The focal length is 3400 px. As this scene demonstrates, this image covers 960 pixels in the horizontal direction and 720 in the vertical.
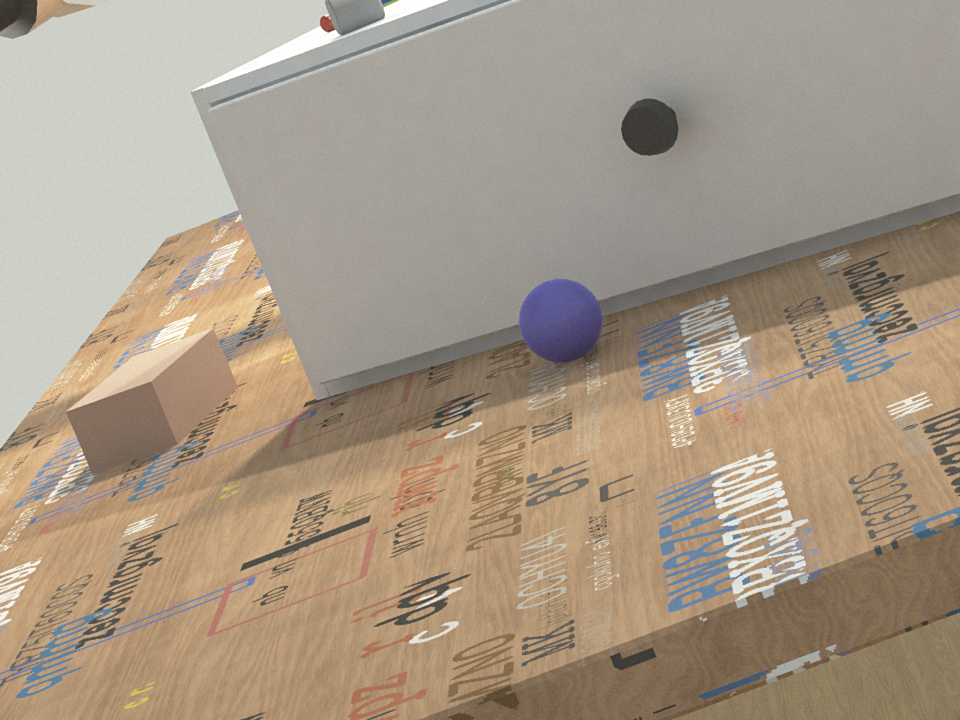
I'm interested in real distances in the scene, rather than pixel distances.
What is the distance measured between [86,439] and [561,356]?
0.350m

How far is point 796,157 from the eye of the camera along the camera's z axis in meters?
1.617

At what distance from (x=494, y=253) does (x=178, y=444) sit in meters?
0.234

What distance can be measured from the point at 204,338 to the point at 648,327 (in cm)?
38.2

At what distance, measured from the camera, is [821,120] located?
63.19 inches

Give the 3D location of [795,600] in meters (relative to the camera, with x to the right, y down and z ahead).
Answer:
(0.101, 0.077, 1.086)

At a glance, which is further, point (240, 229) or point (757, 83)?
point (240, 229)

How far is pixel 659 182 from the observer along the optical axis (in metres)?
1.653

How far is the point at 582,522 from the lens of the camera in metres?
1.280

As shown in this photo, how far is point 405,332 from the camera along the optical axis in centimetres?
174.4

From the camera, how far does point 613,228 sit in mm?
1672

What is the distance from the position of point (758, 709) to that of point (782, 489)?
268.9 centimetres

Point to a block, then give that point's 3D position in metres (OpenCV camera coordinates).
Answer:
(152, 401), at (-0.176, 0.022, 1.830)

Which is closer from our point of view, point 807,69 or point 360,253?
point 807,69

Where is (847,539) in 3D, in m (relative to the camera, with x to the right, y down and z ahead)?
(0.120, 0.058, 1.108)

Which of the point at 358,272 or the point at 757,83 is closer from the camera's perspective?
the point at 757,83

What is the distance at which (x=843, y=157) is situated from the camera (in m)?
1.606

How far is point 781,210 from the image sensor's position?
1629 mm
